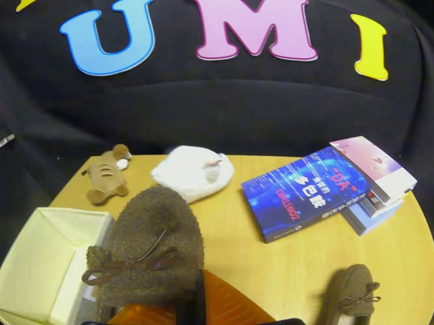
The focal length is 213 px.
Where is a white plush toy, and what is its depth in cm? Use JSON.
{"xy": [194, 172], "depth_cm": 46.3}
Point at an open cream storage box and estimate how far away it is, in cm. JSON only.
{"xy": [44, 269], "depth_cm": 32.9}
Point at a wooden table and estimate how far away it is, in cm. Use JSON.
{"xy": [279, 256], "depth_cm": 37.1}
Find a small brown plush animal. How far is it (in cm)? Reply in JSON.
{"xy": [106, 178], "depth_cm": 57.7}
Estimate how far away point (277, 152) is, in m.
0.696
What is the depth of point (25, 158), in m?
0.780
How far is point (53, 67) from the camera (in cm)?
53.6
